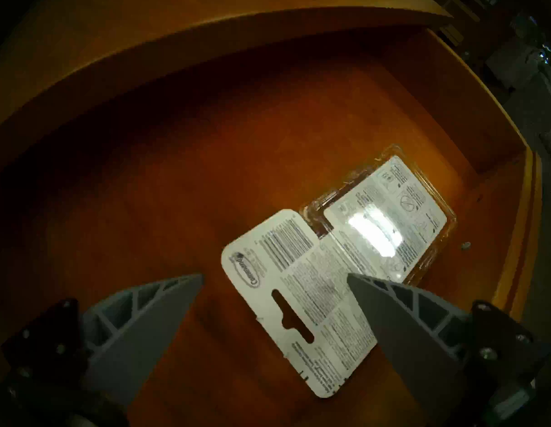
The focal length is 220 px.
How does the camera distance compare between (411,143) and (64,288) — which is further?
(411,143)

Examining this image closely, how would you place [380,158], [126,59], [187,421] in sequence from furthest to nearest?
[380,158], [187,421], [126,59]

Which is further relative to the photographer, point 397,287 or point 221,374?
point 221,374

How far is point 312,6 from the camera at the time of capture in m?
0.09

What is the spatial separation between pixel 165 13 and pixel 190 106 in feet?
0.36

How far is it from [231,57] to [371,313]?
24.6 centimetres

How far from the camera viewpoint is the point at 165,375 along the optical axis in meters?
0.11

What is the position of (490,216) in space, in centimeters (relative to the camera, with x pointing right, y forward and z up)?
(18.2, 15.7, -0.2)

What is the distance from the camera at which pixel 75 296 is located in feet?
0.37

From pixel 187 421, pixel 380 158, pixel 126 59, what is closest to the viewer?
pixel 126 59

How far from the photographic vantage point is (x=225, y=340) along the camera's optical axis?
0.13 m

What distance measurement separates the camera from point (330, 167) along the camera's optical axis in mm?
189

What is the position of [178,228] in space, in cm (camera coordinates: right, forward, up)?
(-6.4, 14.2, -1.0)

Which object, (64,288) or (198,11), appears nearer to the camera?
(198,11)

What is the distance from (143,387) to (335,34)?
1.347 ft

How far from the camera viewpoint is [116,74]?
6.4 centimetres

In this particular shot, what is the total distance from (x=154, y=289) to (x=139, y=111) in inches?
5.96

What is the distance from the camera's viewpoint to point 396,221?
0.15m

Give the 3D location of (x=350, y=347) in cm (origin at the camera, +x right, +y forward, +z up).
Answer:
(4.2, 11.5, -7.5)

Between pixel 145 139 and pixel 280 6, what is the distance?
0.13 metres

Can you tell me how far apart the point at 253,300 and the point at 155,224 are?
83mm

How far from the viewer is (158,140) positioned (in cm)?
15.9

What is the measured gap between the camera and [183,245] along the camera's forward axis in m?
0.14
